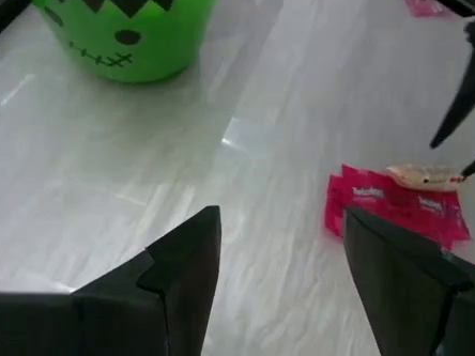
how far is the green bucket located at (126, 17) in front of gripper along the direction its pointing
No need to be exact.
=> 0.12 meters
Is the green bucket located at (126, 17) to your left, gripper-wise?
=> yes
